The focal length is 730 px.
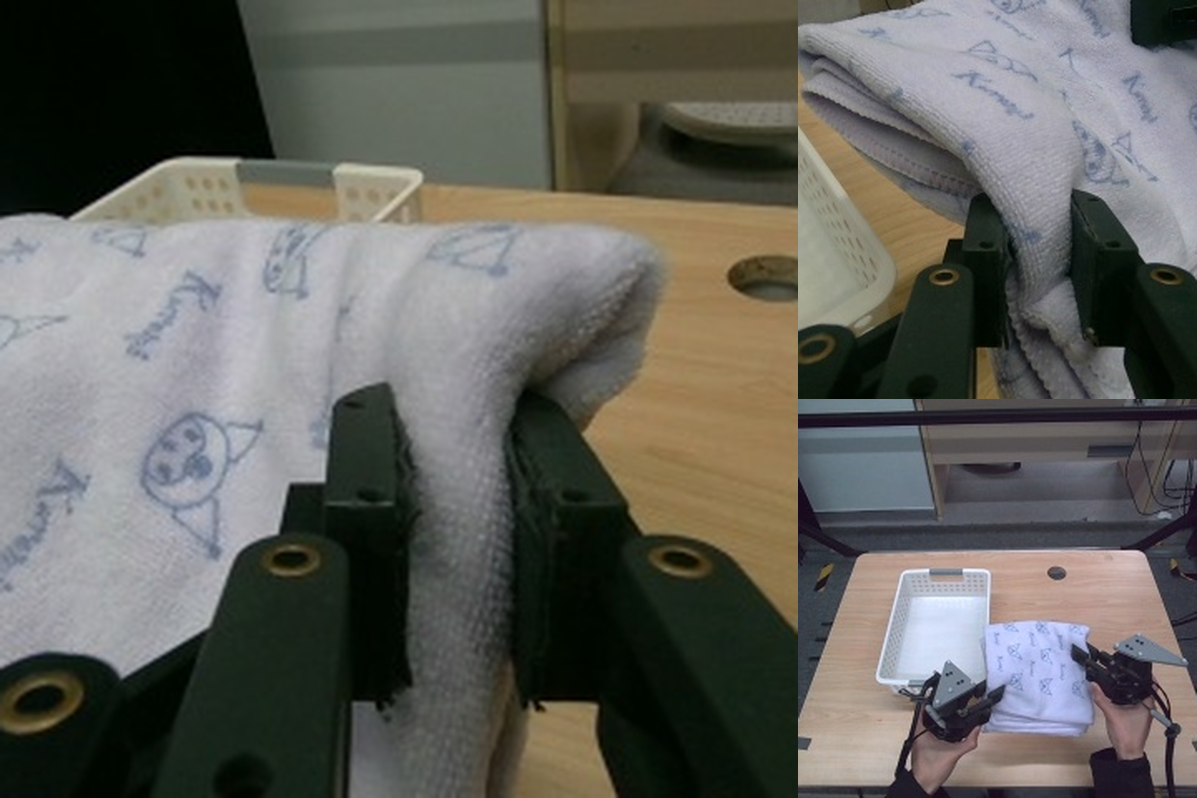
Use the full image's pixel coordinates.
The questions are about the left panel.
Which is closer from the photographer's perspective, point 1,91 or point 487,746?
point 487,746

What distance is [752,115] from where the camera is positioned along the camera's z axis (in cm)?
169.7

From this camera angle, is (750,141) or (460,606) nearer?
(460,606)

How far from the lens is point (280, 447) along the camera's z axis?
112 mm

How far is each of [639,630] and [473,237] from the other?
0.218ft

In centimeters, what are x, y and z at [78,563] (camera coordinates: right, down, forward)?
(-4.7, 2.4, 10.5)

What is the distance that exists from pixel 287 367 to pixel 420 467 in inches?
1.75

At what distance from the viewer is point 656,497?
301 millimetres

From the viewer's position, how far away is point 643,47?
1301mm

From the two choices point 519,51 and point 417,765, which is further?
point 519,51

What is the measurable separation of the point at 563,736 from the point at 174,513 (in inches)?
6.80

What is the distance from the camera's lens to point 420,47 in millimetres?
1436

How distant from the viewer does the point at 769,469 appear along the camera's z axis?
30.2 cm

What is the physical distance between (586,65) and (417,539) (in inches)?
57.63

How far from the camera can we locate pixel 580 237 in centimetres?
9.9

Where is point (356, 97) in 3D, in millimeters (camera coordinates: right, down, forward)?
(-90, -649, 1553)

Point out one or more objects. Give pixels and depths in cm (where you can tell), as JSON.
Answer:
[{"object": "basket", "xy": [247, 180]}, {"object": "towel", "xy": [4, 434], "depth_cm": 12.4}]

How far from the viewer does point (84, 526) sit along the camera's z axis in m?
0.110
